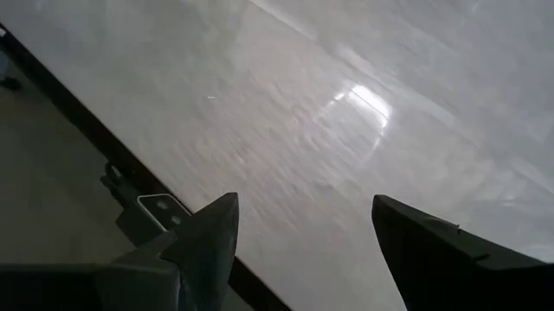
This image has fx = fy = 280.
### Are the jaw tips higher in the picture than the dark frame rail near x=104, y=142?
No.

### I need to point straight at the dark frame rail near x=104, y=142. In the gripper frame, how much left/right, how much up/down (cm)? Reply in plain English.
The alignment correction needed for the dark frame rail near x=104, y=142 in the gripper's frame is 18.7 centimetres to the left and 3.0 centimetres down.

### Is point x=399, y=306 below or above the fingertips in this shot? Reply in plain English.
In the shot, point x=399, y=306 is below the fingertips.

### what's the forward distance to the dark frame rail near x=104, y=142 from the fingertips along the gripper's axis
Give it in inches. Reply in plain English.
Along the gripper's pointing direction, the dark frame rail near x=104, y=142 lies ahead of the fingertips by 6.7 inches.

